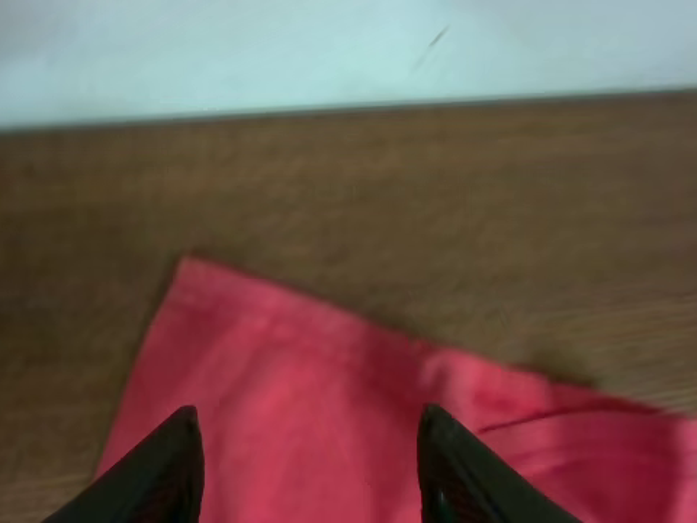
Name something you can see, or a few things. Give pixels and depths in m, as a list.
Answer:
- red sleeve (327, 392): 0.148 m

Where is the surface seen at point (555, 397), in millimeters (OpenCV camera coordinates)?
(68, 45, 161)

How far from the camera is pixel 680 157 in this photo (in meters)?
0.204

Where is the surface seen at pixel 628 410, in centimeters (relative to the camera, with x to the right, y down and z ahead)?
(9.5, 5.1, 16.6)

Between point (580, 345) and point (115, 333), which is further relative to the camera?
point (580, 345)

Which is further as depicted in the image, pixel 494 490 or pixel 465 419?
pixel 465 419

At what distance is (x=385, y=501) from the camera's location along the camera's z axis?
0.143 metres

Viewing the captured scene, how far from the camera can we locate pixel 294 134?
17.4 cm

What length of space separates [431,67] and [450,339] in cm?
9.6

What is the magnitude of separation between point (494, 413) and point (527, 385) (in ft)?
0.049

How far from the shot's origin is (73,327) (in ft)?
0.465

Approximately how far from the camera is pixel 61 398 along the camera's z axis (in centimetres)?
13.6

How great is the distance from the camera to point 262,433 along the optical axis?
14.3 cm

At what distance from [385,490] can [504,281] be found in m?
0.082

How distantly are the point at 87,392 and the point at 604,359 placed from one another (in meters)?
0.173

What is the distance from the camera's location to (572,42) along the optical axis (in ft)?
0.569

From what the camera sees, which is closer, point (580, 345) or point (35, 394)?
point (35, 394)

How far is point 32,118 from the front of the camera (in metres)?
0.154
